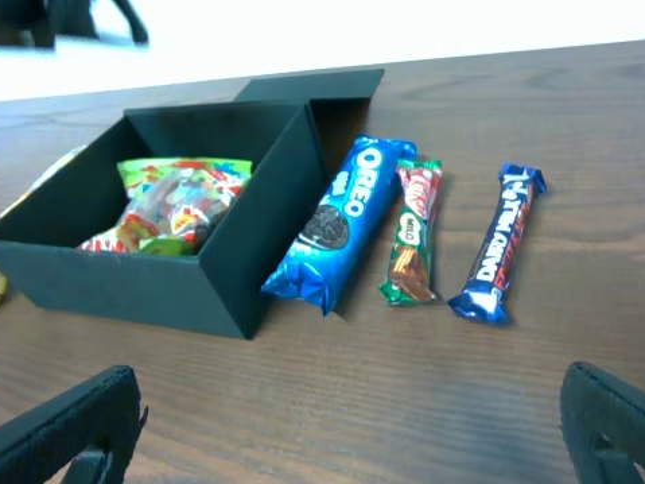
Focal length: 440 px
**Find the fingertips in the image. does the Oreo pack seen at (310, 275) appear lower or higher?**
higher

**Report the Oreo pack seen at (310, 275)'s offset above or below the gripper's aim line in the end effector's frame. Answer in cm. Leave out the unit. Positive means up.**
-6.3

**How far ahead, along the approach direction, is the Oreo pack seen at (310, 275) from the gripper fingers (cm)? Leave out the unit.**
16.7

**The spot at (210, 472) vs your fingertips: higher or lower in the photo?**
lower

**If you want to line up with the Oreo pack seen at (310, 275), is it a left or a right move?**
left

